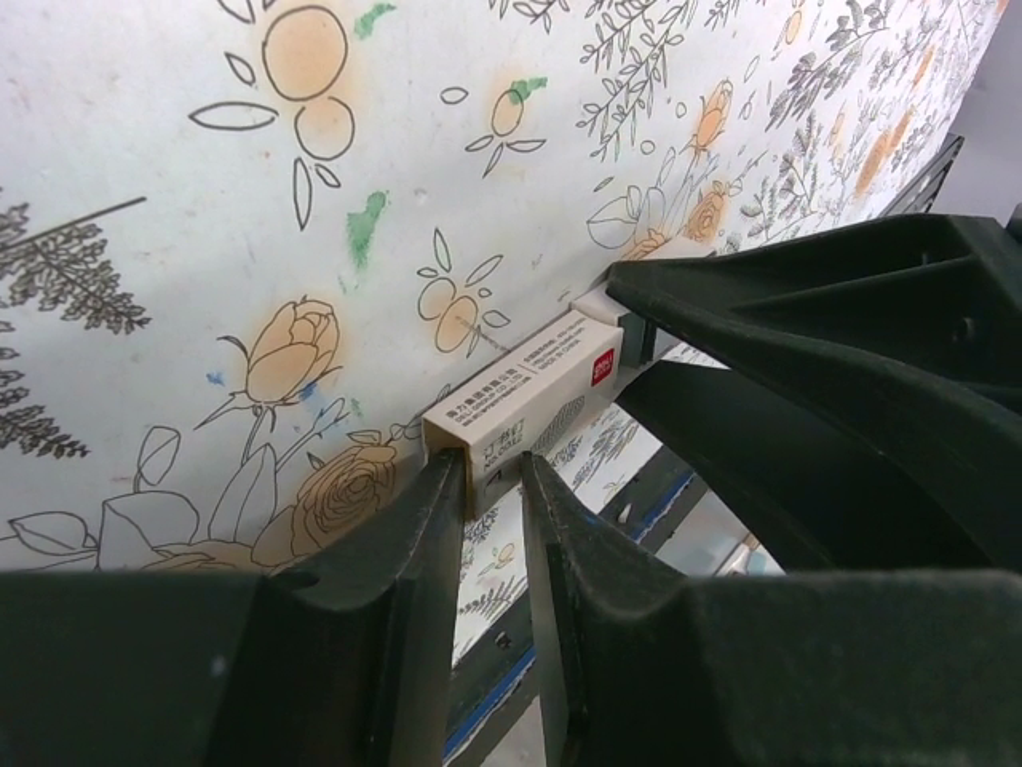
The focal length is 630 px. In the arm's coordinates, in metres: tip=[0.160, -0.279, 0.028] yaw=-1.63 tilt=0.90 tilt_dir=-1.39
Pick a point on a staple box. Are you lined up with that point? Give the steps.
Staple box: at (540, 392)
Spot straight below the gripper: (492, 464)
Error right in the image ≈ 0.011 m
Error up in the image ≈ 0.018 m
Image right, in the arm's axes = (cos(yaw), sin(yaw)) = (cos(-1.63), sin(-1.63)) = (-0.059, -0.998)
Image up, in the arm's axes = (-sin(yaw), cos(yaw)) = (0.998, -0.059)
Move = error right × image right + error up × image up = 0.011 × (-0.059, -0.998) + 0.018 × (0.998, -0.059) = (0.017, -0.012) m
Goal = tip + move = (0.160, -0.279) + (0.017, -0.012) = (0.177, -0.291) m
Distance to move = √(0.017² + (-0.012)²) = 0.021 m
Lined up (within 0.02 m)? 0.021 ≥ 0.02, so no
